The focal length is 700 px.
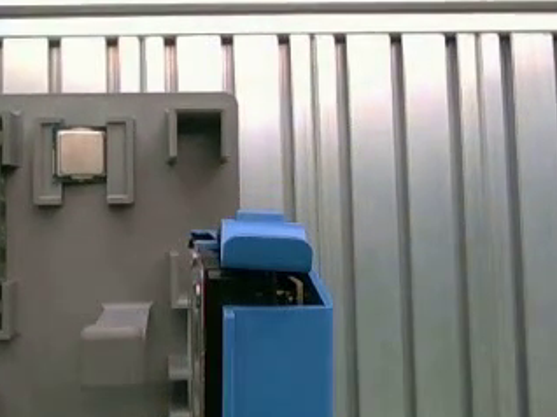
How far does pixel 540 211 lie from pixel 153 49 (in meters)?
0.292

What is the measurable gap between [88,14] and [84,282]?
184mm

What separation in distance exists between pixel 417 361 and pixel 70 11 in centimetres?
33.8

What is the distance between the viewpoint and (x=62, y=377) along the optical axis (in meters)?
0.448

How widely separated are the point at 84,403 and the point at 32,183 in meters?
0.149

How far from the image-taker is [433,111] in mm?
495

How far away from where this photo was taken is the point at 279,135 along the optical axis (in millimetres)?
479

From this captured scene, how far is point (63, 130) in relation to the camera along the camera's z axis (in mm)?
439

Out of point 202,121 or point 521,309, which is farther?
point 521,309

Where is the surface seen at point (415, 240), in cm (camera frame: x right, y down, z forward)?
(9.4, 2.2, 49.2)

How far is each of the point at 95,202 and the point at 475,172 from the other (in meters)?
0.263

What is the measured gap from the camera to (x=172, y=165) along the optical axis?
0.459 meters

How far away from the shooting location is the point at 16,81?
44.9 centimetres

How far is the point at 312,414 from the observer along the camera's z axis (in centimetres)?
12.5

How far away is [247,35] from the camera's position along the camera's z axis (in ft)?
1.562

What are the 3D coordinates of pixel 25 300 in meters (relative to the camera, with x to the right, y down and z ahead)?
(-0.166, 0.060, 0.443)

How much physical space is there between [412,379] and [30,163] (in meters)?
0.296

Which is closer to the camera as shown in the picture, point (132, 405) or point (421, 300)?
point (132, 405)

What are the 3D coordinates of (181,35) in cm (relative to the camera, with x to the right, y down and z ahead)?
(-6.7, -11.9, 46.8)

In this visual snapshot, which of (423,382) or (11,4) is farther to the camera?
(423,382)

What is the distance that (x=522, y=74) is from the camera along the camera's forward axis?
505 mm
